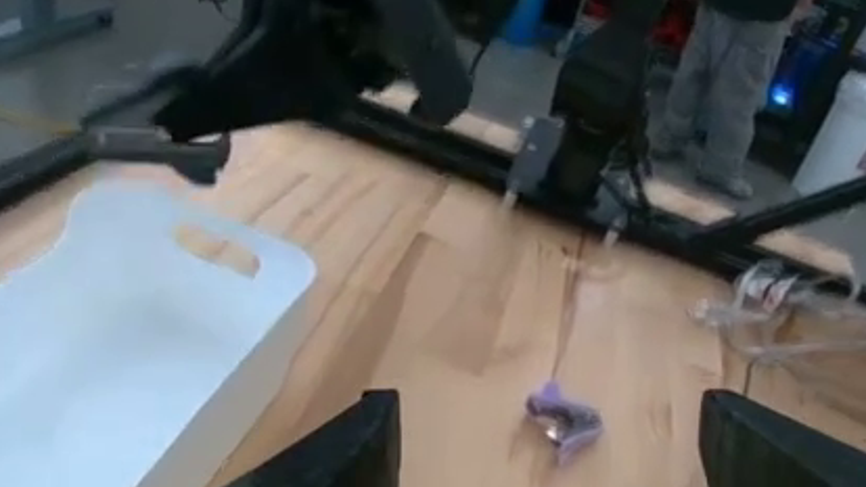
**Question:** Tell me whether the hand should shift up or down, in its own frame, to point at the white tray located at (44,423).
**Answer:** down

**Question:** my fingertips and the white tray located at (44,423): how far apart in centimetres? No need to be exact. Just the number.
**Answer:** 33

